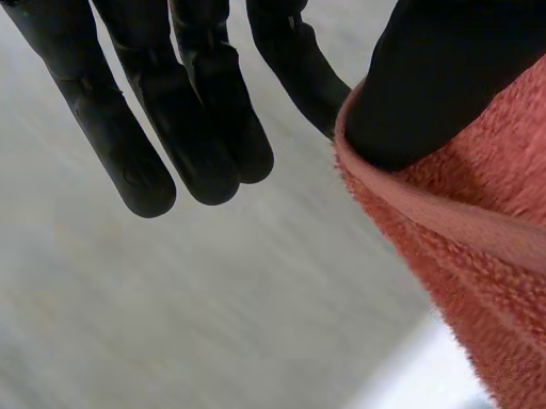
Q: What depth does the camera see the point at (164, 259) at?
a) 57.1 centimetres b) 28.4 centimetres
A: a) 57.1 centimetres
Q: The point at (240, 381) — depth?
a) 57.0 centimetres b) 28.4 centimetres
A: a) 57.0 centimetres
Q: How far is the point at (62, 331) away from the point at (142, 116)?
a) 31.0 centimetres b) 20.5 centimetres
A: a) 31.0 centimetres
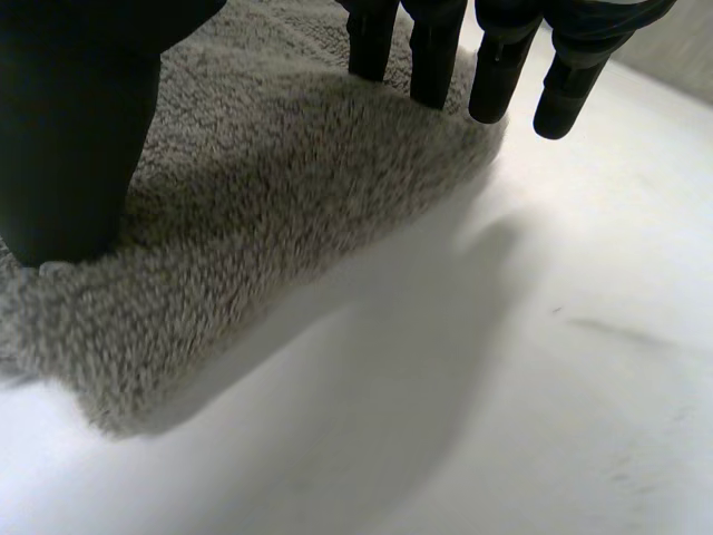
Q: What depth does the camera see the point at (505, 430) at?
a) 12.3 centimetres b) 19.6 centimetres c) 31.1 centimetres d) 49.3 centimetres
A: a) 12.3 centimetres
Q: The point at (653, 429) — depth?
a) 13.6 centimetres b) 9.1 centimetres
A: a) 13.6 centimetres
Q: How far is the point at (58, 388) away from the point at (536, 411)?
a) 43.5 centimetres b) 7.1 centimetres c) 23.8 centimetres d) 13.0 centimetres
A: d) 13.0 centimetres
